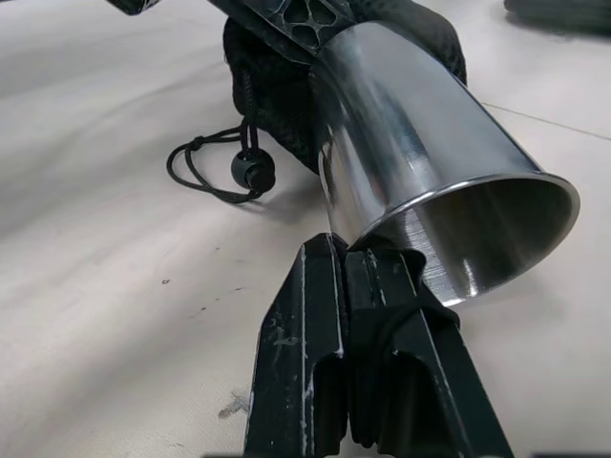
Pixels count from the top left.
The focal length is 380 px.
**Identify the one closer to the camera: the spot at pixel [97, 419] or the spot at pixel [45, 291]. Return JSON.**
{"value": "spot at pixel [97, 419]"}

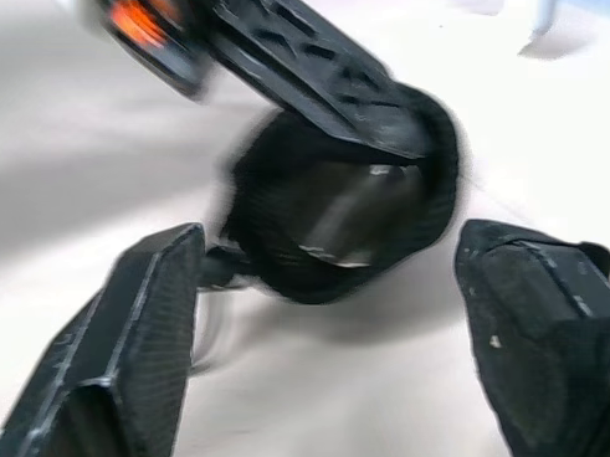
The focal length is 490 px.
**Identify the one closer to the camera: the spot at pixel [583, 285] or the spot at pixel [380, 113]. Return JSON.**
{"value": "spot at pixel [583, 285]"}

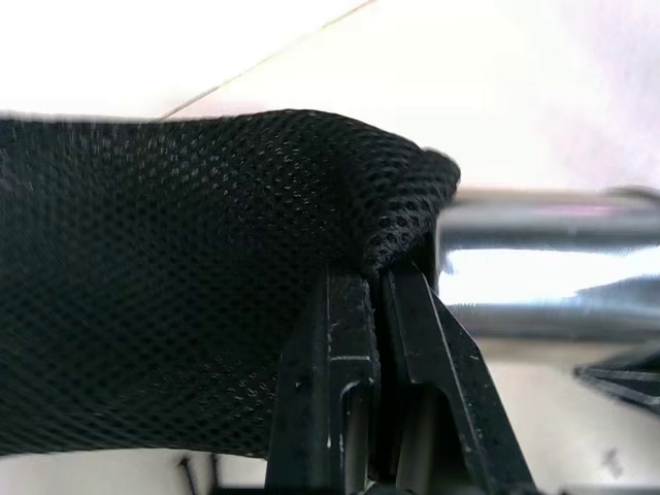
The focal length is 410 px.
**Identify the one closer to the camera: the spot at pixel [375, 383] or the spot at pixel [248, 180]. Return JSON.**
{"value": "spot at pixel [375, 383]"}

